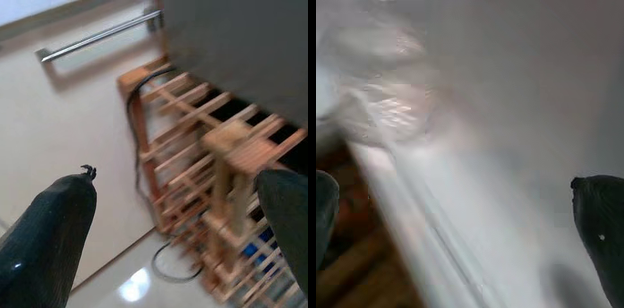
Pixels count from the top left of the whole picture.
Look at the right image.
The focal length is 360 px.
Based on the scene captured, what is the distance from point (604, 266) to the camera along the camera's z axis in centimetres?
8.9

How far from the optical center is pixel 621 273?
83mm

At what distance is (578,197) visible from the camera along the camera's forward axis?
0.330 ft

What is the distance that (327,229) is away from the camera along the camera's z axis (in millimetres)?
89

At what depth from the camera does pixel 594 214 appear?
0.092 meters
